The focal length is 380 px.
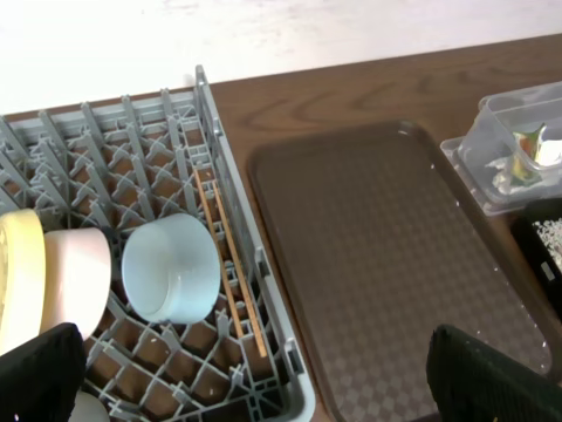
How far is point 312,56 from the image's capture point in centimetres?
67.6

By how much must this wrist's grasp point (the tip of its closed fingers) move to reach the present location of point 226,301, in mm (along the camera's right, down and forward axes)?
(-56, 73, 350)

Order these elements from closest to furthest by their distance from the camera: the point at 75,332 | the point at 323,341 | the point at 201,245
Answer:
1. the point at 75,332
2. the point at 201,245
3. the point at 323,341

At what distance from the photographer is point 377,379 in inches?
16.94

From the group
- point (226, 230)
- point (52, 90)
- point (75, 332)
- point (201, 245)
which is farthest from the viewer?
point (52, 90)

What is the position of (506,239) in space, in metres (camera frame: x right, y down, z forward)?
(0.308, 0.039, 0.545)

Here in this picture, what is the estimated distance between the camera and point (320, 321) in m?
0.456

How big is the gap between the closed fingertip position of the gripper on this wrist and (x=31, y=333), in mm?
266

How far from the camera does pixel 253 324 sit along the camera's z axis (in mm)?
425

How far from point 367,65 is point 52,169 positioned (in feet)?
1.852

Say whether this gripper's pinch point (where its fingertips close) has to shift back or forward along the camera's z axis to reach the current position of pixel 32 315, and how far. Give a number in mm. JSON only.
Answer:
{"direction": "forward", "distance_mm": 185}

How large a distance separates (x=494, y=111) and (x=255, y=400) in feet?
1.670

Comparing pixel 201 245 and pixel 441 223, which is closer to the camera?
pixel 201 245

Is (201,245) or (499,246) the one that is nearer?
(201,245)

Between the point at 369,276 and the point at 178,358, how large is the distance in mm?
253

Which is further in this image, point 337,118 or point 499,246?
point 337,118

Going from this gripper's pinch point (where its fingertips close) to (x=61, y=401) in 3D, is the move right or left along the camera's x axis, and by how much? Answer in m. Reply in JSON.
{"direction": "left", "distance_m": 0.045}

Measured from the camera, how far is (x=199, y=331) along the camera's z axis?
0.429m

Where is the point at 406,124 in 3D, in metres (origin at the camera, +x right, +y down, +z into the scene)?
(0.200, -0.138, 0.625)

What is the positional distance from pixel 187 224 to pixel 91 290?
10.8 centimetres

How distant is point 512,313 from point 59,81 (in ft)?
2.316

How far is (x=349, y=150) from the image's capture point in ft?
1.968

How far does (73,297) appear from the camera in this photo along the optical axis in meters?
0.330

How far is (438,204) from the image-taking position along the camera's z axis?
1.851 ft

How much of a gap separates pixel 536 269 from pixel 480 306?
0.099 metres

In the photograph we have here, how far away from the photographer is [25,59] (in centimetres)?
51.1

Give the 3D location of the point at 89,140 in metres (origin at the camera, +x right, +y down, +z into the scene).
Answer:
(-0.272, -0.101, 0.518)
